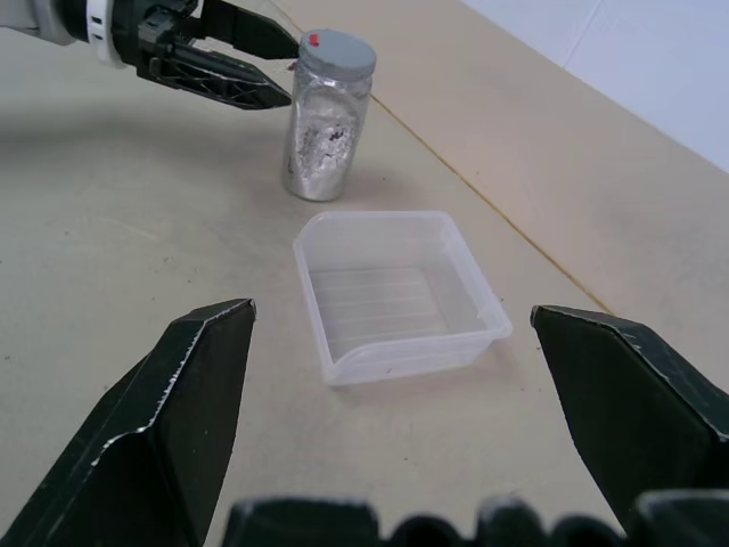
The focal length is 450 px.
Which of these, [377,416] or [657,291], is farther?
[657,291]

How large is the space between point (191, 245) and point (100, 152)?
11.7 cm

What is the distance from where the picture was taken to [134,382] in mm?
64

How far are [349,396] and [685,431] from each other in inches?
7.80

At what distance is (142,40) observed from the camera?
0.827 ft

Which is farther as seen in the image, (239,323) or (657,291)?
(657,291)

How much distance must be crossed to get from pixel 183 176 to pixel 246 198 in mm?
51

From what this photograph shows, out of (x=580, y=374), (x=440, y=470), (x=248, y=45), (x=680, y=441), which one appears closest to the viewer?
(x=680, y=441)

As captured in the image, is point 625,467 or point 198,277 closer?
point 625,467

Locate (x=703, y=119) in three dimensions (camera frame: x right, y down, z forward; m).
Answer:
(0.454, -0.202, 0.578)

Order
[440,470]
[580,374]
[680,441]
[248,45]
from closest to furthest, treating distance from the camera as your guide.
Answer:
[680,441]
[580,374]
[440,470]
[248,45]

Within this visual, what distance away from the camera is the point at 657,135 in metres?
0.634

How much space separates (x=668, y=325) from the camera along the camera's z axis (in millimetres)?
349

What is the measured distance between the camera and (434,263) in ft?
1.045

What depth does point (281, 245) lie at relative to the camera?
31.4 cm

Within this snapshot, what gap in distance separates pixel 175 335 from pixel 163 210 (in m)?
0.264

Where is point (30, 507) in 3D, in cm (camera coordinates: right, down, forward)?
(-3.8, 2.8, 5.1)

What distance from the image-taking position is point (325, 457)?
22.2 centimetres

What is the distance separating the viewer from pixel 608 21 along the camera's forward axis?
628 millimetres

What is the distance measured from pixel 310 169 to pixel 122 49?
0.449ft

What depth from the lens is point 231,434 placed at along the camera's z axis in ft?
0.285

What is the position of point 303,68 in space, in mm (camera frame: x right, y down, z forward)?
(-35, -131, 286)
